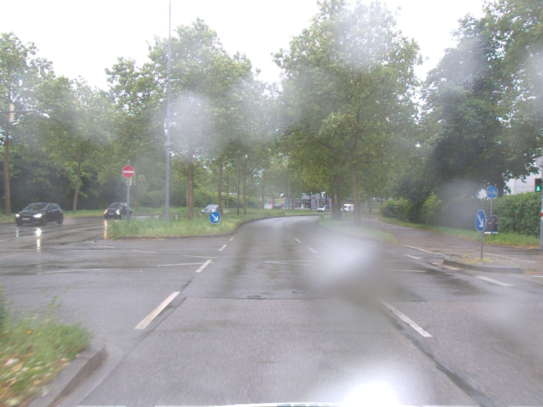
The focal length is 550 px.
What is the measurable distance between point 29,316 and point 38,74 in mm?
39926

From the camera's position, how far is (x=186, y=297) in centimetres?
907

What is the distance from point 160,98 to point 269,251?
1687 cm

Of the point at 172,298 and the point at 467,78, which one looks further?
the point at 467,78

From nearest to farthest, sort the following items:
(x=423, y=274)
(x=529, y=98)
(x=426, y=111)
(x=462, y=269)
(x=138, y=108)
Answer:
1. (x=423, y=274)
2. (x=462, y=269)
3. (x=529, y=98)
4. (x=138, y=108)
5. (x=426, y=111)

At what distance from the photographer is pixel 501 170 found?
4037 cm

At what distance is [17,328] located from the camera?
5.95m

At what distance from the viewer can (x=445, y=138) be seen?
36959 mm

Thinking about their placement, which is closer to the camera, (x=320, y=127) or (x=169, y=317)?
(x=169, y=317)

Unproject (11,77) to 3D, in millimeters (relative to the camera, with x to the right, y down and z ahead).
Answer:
(-18381, -8543, 39485)

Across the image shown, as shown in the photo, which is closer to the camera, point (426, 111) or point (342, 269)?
point (342, 269)

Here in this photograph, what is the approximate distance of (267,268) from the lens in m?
13.4

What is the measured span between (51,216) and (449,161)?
89.1 ft

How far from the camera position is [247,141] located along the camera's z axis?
41.7 meters

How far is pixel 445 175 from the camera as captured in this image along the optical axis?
40.3 m

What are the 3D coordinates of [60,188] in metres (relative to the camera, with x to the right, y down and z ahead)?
(-22.55, -1.55, 59.60)

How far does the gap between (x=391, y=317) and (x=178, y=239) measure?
55.4ft

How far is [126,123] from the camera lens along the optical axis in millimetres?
34790

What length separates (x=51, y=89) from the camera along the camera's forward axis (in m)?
40.8

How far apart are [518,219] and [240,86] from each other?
61.9 ft

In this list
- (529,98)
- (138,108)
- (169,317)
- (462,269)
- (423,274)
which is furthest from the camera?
(138,108)

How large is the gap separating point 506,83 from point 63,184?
4530 centimetres

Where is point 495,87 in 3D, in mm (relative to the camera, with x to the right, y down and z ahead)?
(19085, -9415, 45857)
